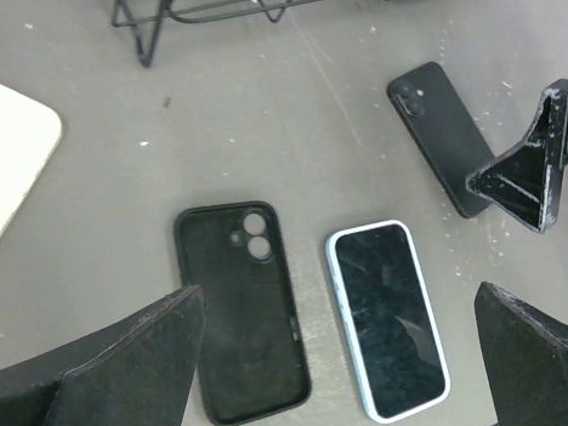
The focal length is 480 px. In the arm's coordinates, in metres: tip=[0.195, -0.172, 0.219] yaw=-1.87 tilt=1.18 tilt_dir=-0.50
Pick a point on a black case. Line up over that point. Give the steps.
Black case: at (251, 368)
Spot straight below the gripper: (217, 333)
Gap right in the image ≈ 0.025 m
Gap up in the image ≈ -0.023 m
Image right, in the arm's axes = (cos(yaw), sin(yaw)) = (cos(-1.87), sin(-1.87)) = (-0.295, -0.956)
Image up, in the arm's axes = (-sin(yaw), cos(yaw)) = (0.956, -0.295)
Move = gap right × image right + gap up × image up = 0.025 × (-0.295, -0.956) + (-0.023) × (0.956, -0.295) = (-0.029, -0.017) m
Goal = tip + move = (0.195, -0.172) + (-0.029, -0.017) = (0.166, -0.189) m
Length of the move = √((-0.029)² + (-0.017)²) = 0.034 m
Already lined up (within 0.02 m)? 0.034 ≥ 0.02, so no
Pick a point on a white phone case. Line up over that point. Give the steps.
White phone case: at (365, 390)
Spot straight below the gripper: (217, 333)
Gap right in the image ≈ 0.112 m
Gap up in the image ≈ -0.040 m
Image right, in the arm's axes = (cos(yaw), sin(yaw)) = (cos(-1.87), sin(-1.87)) = (-0.295, -0.956)
Image up, in the arm's axes = (-sin(yaw), cos(yaw)) = (0.956, -0.295)
Move = gap right × image right + gap up × image up = 0.112 × (-0.295, -0.956) + (-0.040) × (0.956, -0.295) = (-0.071, -0.095) m
Goal = tip + move = (0.195, -0.172) + (-0.071, -0.095) = (0.124, -0.267) m
Length of the move = √((-0.071)² + (-0.095)²) = 0.119 m
Already lined up (within 0.02 m)? 0.119 ≥ 0.02, so no
